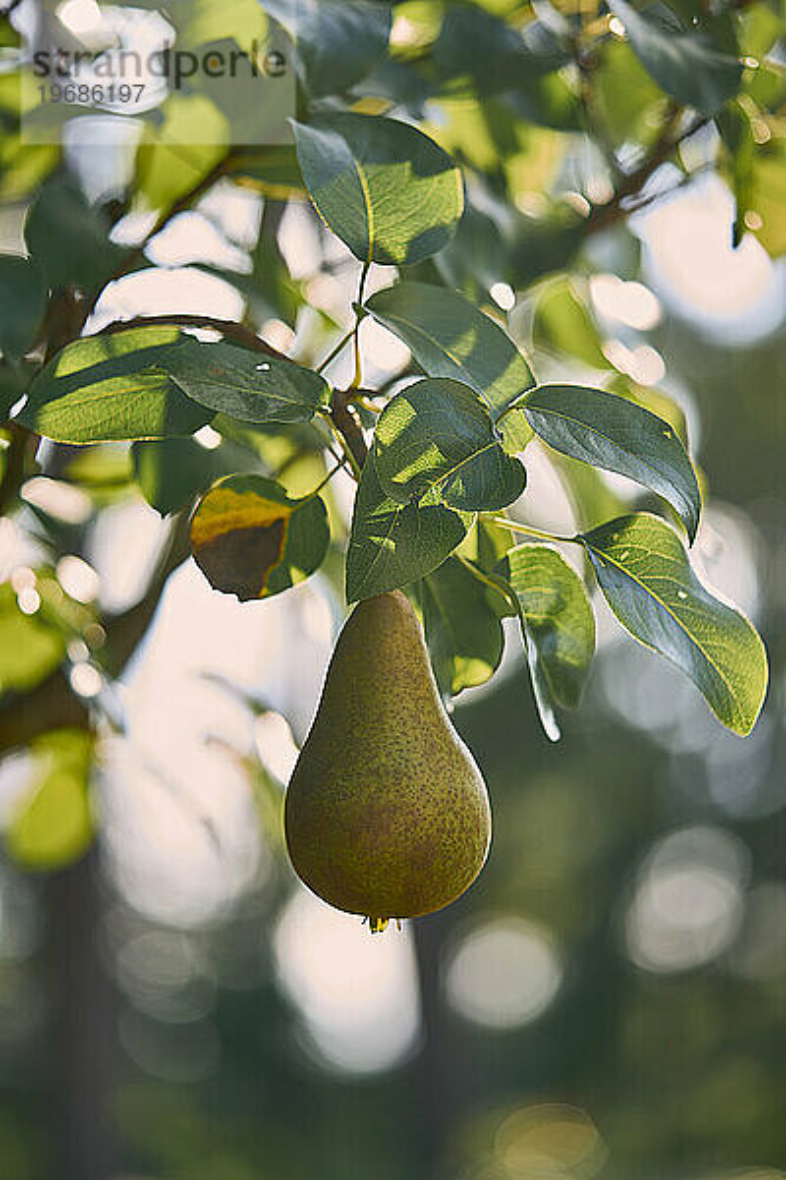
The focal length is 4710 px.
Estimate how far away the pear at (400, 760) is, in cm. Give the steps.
Opposite edges: (344, 623), (455, 902)
True span: about 9.1 cm
Span in pixels = sqrt((455 - 344)^2 + (902 - 623)^2) = 300 px
Distance = focal length * true span / span in pixels = 4710 * 9.1 / 300 = 142.9 cm
